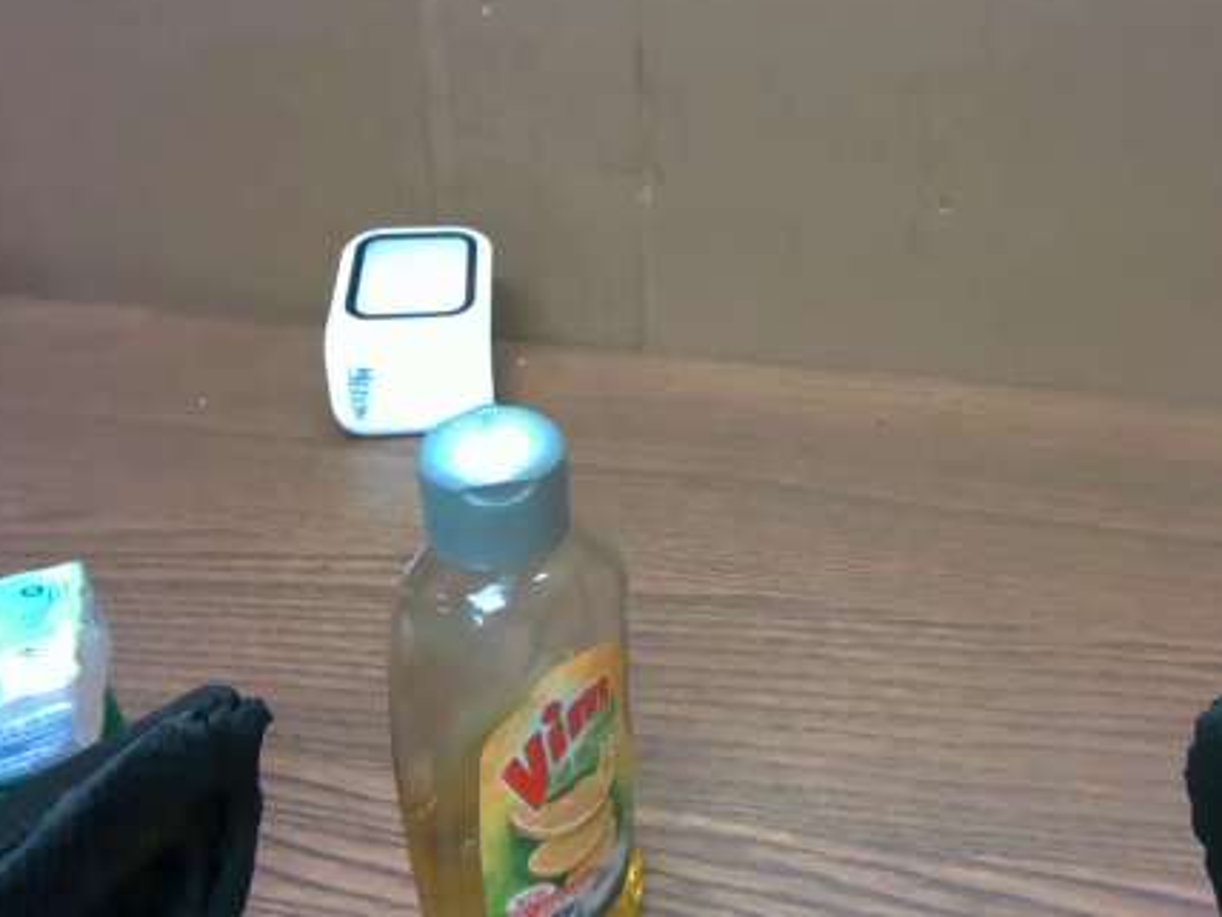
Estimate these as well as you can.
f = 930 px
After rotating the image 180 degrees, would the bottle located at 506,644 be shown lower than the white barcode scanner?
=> no
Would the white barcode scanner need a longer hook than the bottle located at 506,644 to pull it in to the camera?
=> yes
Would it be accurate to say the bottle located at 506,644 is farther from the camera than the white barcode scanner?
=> no
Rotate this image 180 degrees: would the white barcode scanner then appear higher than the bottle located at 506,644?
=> no
